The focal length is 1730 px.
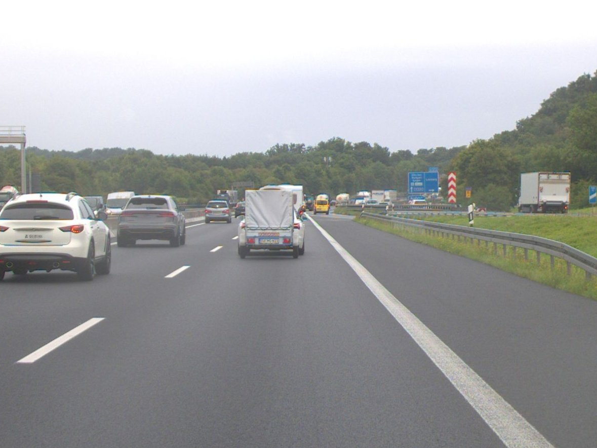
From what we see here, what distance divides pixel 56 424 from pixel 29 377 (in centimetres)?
337

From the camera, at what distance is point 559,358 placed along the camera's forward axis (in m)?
16.7

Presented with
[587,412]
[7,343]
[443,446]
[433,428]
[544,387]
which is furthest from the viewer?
[7,343]

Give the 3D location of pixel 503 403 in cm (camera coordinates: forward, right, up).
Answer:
(1304, 154, -134)

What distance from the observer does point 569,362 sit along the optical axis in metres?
16.1

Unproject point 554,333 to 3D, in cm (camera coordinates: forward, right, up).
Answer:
(1991, 294, -125)

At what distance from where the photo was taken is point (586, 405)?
42.0 feet

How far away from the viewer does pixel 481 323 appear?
2156cm

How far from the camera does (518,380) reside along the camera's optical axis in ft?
48.1

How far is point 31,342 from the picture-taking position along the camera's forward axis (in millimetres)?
18343

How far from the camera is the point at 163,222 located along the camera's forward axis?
55807 millimetres

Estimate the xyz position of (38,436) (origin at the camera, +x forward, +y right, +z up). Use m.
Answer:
(11.03, -1.65, -1.34)

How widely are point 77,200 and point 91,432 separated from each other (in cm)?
2058

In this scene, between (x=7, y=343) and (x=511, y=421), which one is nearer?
(x=511, y=421)

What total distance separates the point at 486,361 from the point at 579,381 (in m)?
1.74

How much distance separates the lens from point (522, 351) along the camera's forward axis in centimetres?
1750

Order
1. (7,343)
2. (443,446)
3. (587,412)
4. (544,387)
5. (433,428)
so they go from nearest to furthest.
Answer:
1. (443,446)
2. (433,428)
3. (587,412)
4. (544,387)
5. (7,343)

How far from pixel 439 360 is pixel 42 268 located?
53.5 ft

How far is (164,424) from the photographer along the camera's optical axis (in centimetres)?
1187

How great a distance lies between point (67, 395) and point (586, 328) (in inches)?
347

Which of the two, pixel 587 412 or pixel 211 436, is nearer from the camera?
pixel 211 436

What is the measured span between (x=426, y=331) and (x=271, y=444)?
940 centimetres
